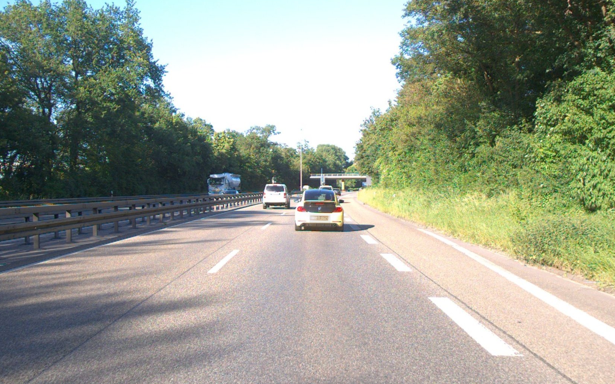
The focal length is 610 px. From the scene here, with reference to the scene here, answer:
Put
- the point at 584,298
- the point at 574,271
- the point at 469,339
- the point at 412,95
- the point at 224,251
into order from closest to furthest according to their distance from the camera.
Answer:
the point at 469,339, the point at 584,298, the point at 574,271, the point at 224,251, the point at 412,95

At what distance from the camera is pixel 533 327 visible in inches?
267

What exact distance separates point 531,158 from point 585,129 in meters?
5.07

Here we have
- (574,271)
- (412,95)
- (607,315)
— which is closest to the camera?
(607,315)

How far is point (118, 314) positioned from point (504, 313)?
473 cm

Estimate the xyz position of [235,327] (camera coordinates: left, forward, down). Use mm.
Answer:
(796, 6676, 1427)

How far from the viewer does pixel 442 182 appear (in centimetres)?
3872

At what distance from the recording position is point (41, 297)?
27.4ft

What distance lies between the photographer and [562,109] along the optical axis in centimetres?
2006

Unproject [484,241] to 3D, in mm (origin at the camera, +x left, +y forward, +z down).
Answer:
(-4968, 16883, 1324)

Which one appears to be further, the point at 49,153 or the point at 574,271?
the point at 49,153

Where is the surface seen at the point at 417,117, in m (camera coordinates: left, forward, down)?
(-9.03, 49.42, -5.80)

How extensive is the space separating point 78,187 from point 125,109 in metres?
11.4

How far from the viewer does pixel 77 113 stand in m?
57.8

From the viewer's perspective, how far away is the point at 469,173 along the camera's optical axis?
34366mm

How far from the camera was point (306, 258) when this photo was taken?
43.1ft

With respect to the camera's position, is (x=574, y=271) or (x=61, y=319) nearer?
(x=61, y=319)

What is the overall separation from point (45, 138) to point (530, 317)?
48.0 m

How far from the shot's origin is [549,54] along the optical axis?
81.8ft

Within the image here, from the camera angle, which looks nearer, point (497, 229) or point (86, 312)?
point (86, 312)

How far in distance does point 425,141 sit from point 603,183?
82.5 ft

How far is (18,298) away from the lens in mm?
8168

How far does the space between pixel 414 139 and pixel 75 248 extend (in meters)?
35.4
